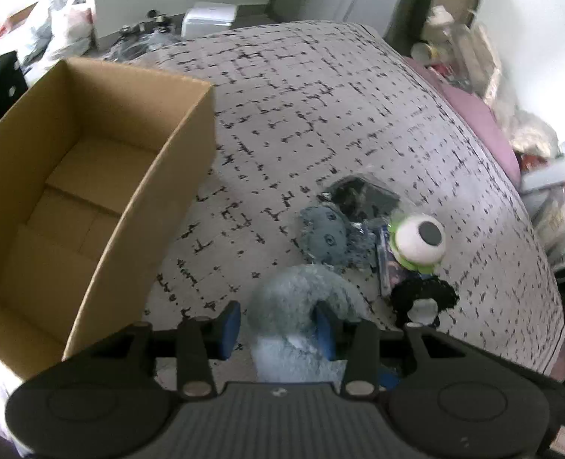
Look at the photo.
- Compute the depth of pixel (252, 284) in camera coordinates. Measure in millimetres. Answer in JSON.
- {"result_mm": 206}
- Let me know whether pixel (131, 86) is farther from the camera than 290mm. Answer in JSON.
- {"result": false}
- Pixel (306, 354) and pixel (315, 152): how much farther off is the second one, in millimetres? Answer in JSON.
- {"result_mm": 135}
- which one is more distant pixel (447, 360) or pixel (462, 222)
Answer in JSON.
- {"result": "pixel (462, 222)"}
